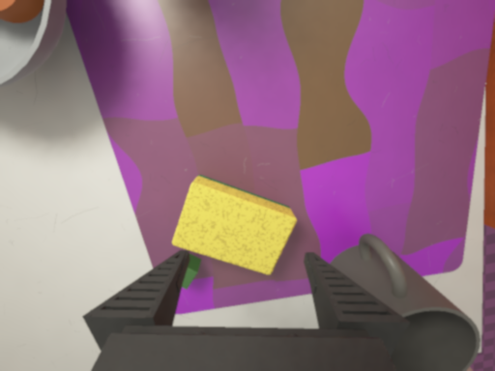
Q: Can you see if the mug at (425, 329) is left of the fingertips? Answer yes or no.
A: No.
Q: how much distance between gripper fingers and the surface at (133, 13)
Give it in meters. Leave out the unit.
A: 0.205
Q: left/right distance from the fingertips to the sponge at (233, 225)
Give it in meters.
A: 0.013 left
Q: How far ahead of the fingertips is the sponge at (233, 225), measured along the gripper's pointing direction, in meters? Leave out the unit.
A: 0.058
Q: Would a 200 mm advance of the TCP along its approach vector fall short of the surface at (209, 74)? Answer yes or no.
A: No.
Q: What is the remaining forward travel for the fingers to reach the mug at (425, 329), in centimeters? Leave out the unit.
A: 2.8
